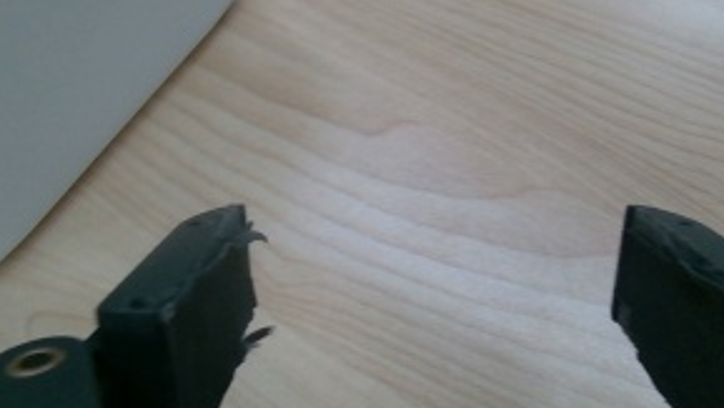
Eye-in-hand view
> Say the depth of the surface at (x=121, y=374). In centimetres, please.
7.0 centimetres
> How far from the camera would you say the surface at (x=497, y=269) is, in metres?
0.176 metres
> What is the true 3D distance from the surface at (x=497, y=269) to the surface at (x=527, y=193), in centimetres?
2.9 centimetres
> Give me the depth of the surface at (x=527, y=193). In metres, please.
0.184 metres
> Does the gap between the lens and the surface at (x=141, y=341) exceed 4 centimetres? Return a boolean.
true
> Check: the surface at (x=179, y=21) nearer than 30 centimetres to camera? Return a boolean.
true
